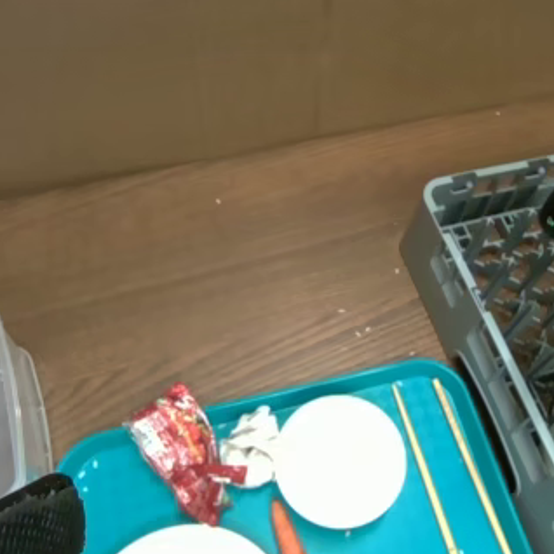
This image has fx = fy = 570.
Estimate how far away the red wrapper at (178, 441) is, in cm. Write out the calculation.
Actual size ≈ 11.8 cm
Endpoints: (151, 403), (225, 505)
Apparent size = √((225 − 151)² + (505 − 403)²) = 126 px
Distance from the camera = focal length × actual size ÷ apparent size = 570 × 11.8 ÷ 126 = 53.4 cm
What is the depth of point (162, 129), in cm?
66.1
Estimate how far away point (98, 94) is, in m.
0.595
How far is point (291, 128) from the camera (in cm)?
73.0
